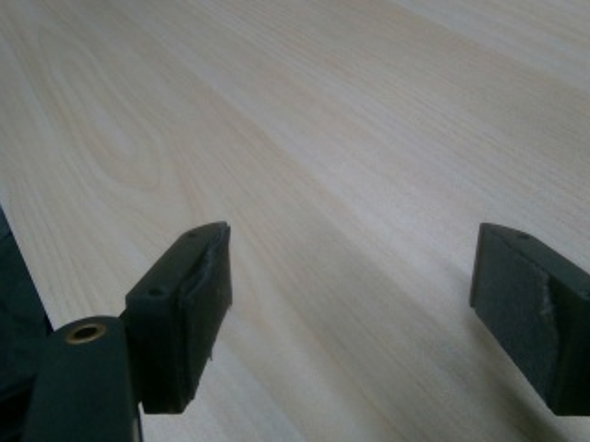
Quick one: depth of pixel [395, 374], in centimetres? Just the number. 11.2
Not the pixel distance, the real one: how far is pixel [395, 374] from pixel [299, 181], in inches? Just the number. 2.9
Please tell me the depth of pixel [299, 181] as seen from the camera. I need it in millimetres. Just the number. 149
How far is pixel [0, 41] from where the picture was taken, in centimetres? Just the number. 26.9
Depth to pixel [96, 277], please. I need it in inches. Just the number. 6.3
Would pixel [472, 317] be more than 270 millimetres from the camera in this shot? No.
